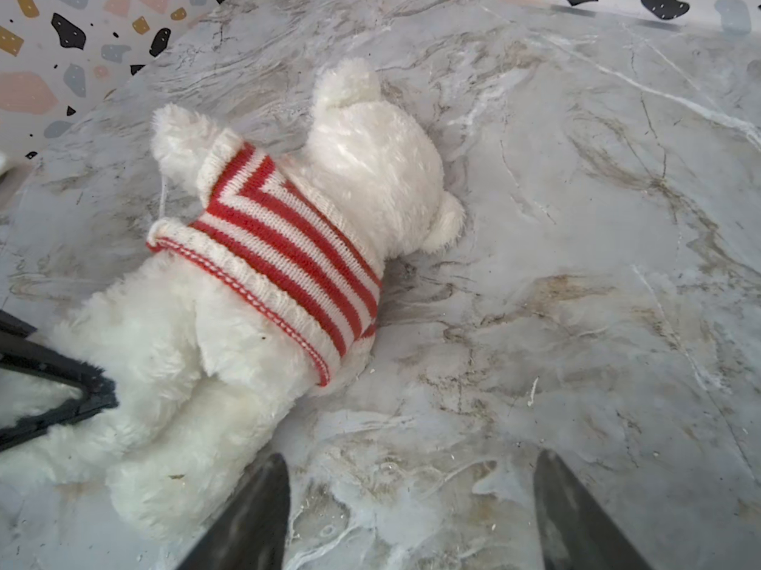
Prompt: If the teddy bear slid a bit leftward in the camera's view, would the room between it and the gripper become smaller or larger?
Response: Larger

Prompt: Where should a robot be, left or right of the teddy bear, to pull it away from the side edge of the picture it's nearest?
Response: Right

